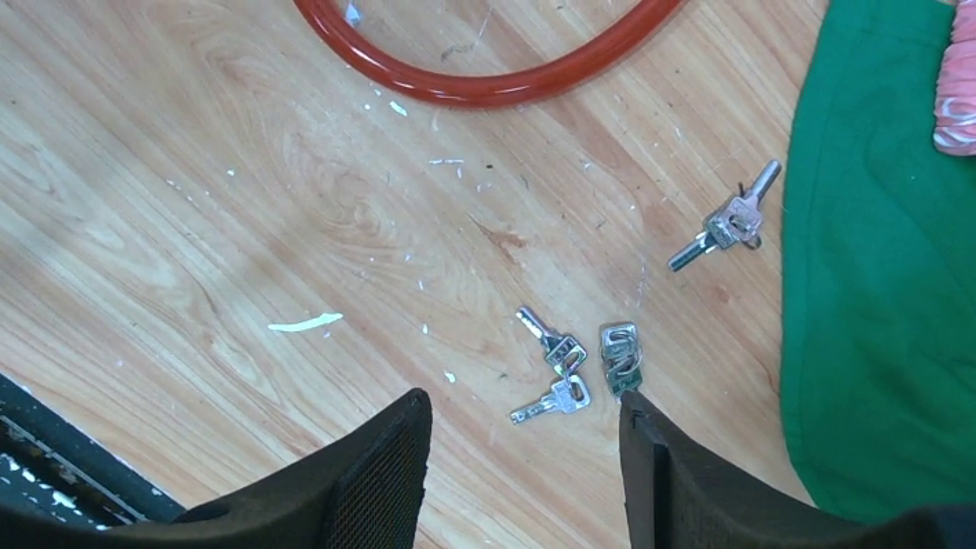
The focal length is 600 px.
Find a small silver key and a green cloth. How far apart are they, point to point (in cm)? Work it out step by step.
Small silver key: at (732, 226), depth ≈ 28.5 cm
Green cloth: at (962, 276), depth ≈ 30.3 cm
Gap in the image plane ≈ 12.7 cm
Depth gap = 30.3 - 28.5 = 1.8 cm
Distance = √(gap in the image plane² + depth gap²) = √(12.7² + 1.8²) = 12.8 cm
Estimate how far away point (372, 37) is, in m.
0.255
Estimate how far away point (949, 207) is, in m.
0.298
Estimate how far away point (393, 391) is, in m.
0.288
